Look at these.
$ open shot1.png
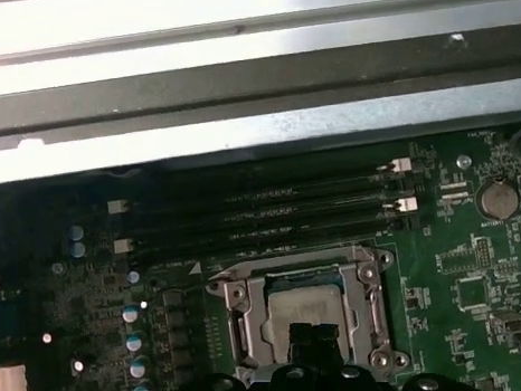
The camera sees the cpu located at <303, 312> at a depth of 0.235m.
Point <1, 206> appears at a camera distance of 0.214m.
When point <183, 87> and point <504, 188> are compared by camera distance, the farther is point <504, 188>.
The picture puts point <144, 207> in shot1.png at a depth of 0.242m.
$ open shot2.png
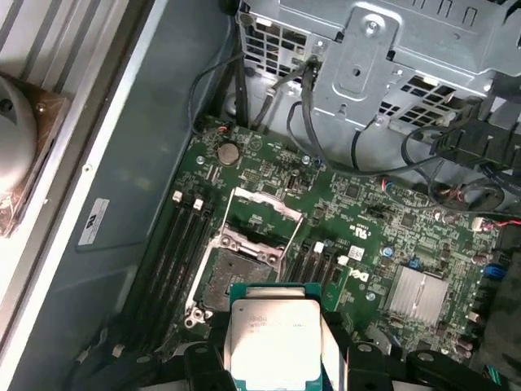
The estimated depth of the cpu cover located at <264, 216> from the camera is 0.306m.
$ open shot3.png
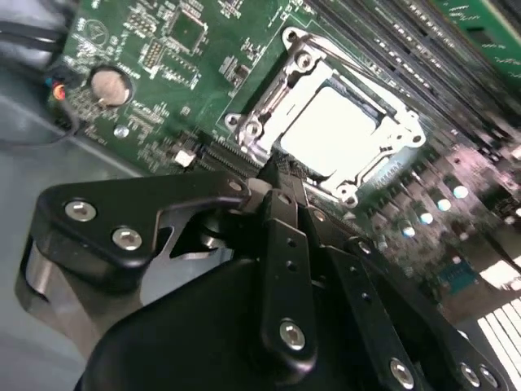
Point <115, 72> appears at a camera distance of 0.174m.
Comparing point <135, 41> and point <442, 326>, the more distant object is point <135, 41>.
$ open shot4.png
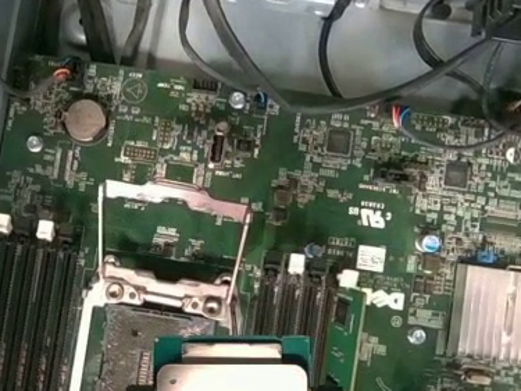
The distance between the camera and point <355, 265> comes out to 0.270m.
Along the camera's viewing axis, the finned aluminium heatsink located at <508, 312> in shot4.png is 0.265m out.
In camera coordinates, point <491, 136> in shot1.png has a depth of 0.240m.
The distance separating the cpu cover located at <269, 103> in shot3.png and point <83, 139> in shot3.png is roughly 0.117m.
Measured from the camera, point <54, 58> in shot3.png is 0.191m away.
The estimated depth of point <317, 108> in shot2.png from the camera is 0.230m.
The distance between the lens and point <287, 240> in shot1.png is 0.242m.
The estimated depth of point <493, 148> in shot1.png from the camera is 0.240m.
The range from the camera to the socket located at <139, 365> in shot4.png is 0.253m.
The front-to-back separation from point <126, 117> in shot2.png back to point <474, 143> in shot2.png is 0.044m.
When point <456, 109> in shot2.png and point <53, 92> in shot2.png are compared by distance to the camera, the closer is point <456, 109> in shot2.png.
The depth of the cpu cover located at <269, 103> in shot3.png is 0.177m.
